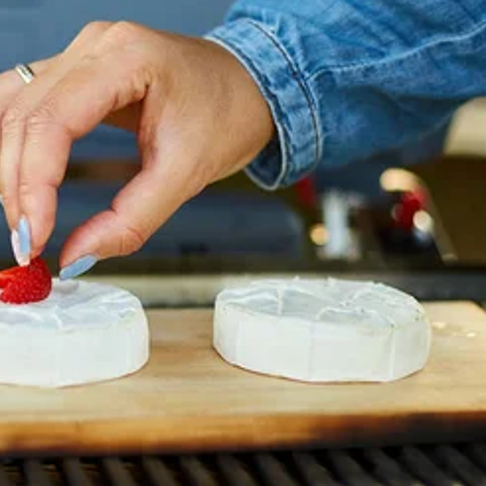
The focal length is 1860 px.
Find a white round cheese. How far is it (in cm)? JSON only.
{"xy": [40, 334], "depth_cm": 88.9}
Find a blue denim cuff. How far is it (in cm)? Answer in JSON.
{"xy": [279, 99], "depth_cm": 99.5}
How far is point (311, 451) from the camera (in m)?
0.871
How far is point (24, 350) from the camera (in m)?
0.892
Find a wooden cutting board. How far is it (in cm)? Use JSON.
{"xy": [176, 398], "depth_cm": 88.5}
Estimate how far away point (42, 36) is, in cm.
120.6
